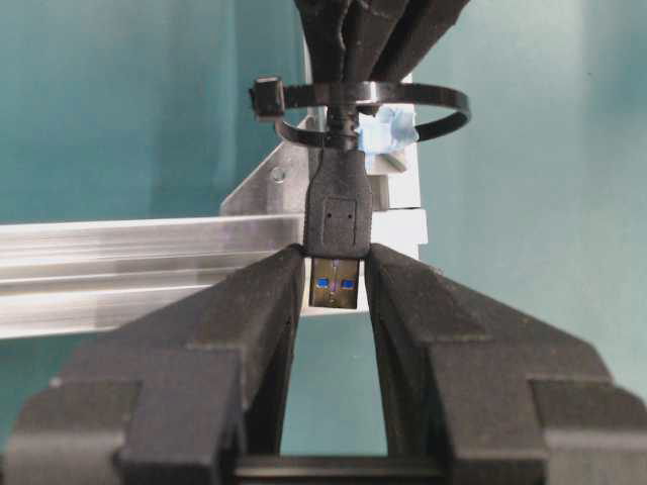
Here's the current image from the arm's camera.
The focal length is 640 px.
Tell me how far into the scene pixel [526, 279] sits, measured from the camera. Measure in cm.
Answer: 22.6 cm.
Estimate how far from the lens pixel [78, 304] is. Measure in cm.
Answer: 12.2 cm.
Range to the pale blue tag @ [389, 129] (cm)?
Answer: 18.2 cm.
